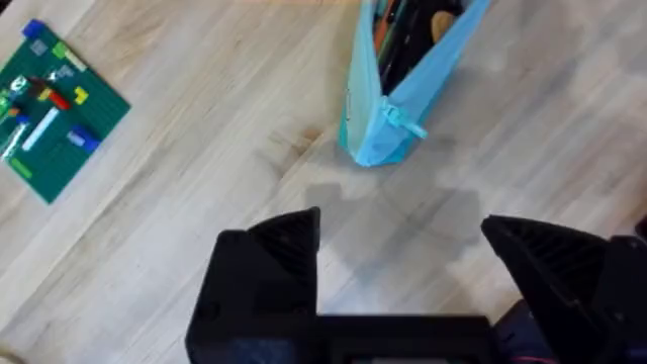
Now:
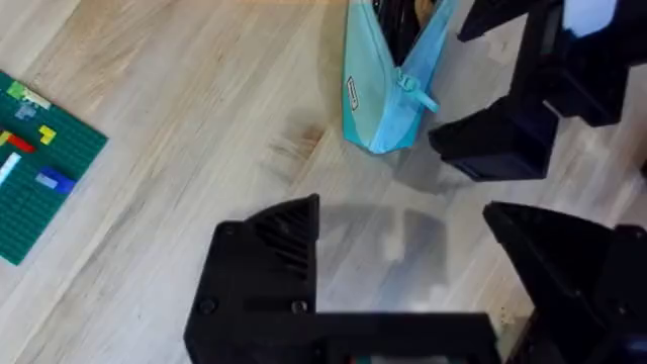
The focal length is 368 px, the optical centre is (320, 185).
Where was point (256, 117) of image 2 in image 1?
[261, 108]
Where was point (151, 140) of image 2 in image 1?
[166, 114]
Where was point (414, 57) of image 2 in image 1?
[405, 88]
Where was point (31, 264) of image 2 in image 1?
[60, 206]
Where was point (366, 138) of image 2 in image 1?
[353, 150]
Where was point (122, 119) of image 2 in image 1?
[144, 91]
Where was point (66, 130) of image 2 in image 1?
[96, 94]
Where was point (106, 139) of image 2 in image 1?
[129, 106]
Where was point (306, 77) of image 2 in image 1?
[315, 75]
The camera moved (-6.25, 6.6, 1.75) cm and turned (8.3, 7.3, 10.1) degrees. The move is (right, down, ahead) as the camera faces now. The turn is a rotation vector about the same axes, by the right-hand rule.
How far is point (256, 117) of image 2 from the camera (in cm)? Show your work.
Match in image 1: (261, 108)
Lens distortion: small
With the camera's turn undone = (261, 108) rotated by (-8.3, -7.3, -10.1) degrees = (205, 176)
Parallax in y = 176 − 117 = 59 px
Pixels from centre = 176 − 185 = -9 px
Depth = (focal length × move down − pixels from centre × move ahead) / parallax = (368 × 6.6 − (-9) × 1.75) / 59 = (2428.8 − (-15.75)) / 59 = 2444.55 / 59 = 41.4 cm
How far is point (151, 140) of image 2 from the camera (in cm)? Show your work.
Match in image 1: (166, 114)
Lens distortion: small
With the camera's turn undone = (166, 114) rotated by (-8.3, -7.3, -10.1) degrees = (104, 199)
Parallax in y = 199 − 140 = 59 px
Pixels from centre = 199 − 185 = 14 px
Depth = (focal length × move down − pixels from centre × move ahead) / parallax = (368 × 6.6 − 14 × 1.75) / 59 = (2428.8 − 24.5) / 59 = 2404.3 / 59 = 40.8 cm
